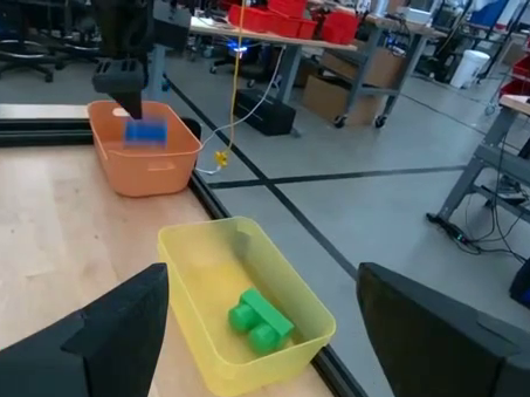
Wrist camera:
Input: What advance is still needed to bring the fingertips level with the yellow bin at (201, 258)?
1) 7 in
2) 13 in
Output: 2
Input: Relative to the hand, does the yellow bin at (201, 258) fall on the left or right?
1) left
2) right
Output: 1
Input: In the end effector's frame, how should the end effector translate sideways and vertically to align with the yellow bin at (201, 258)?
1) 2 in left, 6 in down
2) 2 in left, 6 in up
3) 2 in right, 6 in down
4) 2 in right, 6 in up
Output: 1
